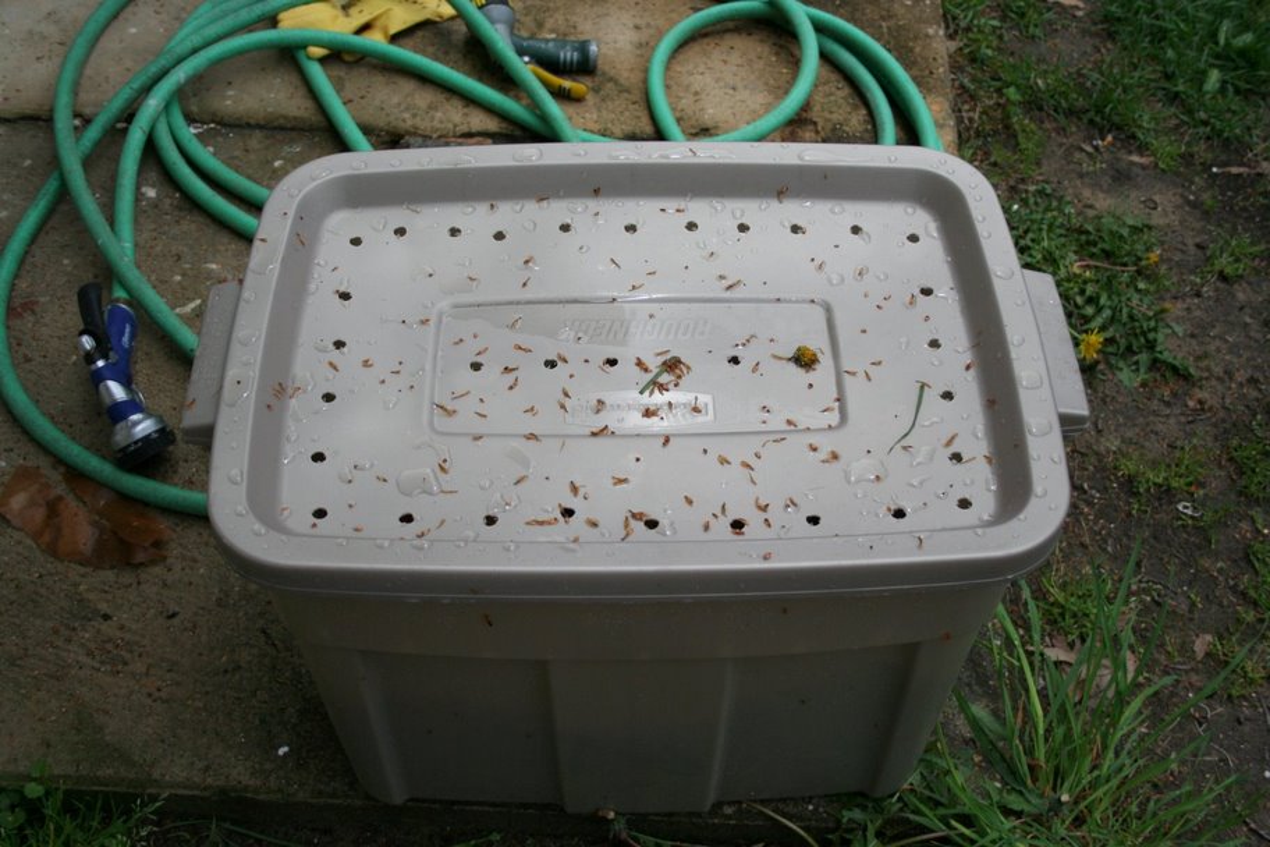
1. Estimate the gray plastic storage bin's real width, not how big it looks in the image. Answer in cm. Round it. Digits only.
57
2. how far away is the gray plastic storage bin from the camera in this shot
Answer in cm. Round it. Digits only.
116
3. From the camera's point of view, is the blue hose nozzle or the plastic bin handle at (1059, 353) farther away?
blue hose nozzle
